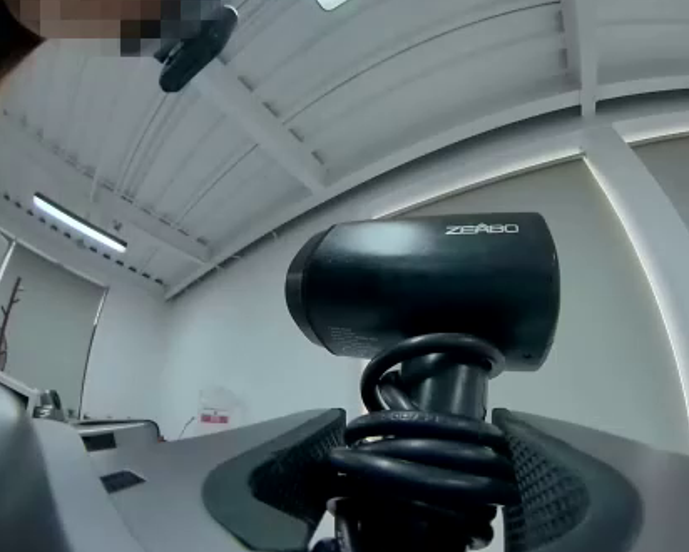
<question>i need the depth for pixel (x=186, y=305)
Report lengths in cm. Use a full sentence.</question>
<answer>The distance from the camera to pixel (x=186, y=305) is 407.5 centimetres.</answer>
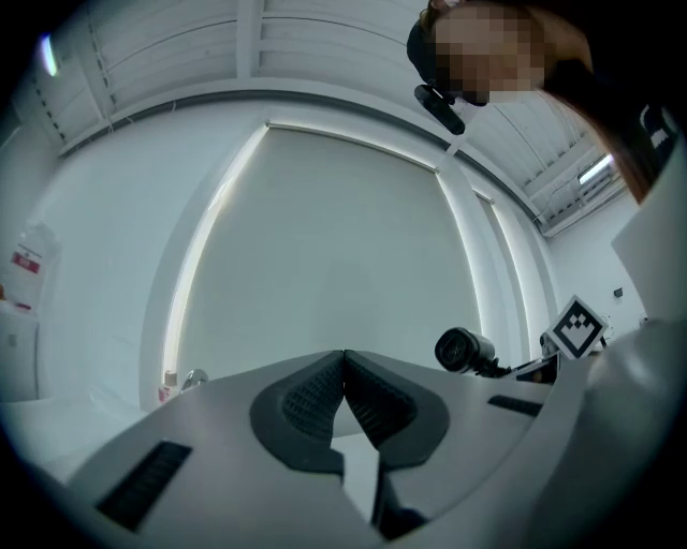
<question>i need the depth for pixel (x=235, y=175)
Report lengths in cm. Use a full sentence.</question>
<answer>The distance from the camera to pixel (x=235, y=175) is 79.9 centimetres.</answer>
